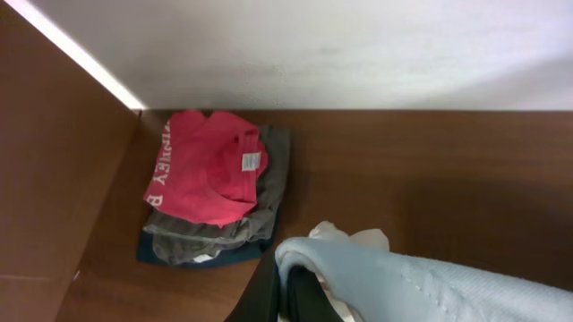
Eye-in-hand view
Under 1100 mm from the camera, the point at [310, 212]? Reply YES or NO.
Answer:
YES
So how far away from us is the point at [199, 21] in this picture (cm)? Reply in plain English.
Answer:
The camera is separated from the point at [199, 21] by 49.0 cm.
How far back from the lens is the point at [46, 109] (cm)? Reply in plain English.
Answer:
Along the camera's viewing axis, the point at [46, 109] is 54.1 cm out.
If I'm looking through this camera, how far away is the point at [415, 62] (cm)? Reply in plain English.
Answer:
Looking through the camera, the point at [415, 62] is about 49.6 cm away.
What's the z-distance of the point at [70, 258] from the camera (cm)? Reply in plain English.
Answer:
Seen from the camera, the point at [70, 258] lies at a depth of 60.3 cm.
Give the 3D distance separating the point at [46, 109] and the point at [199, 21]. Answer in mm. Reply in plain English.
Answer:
The point at [46, 109] and the point at [199, 21] sit about 339 mm from each other.
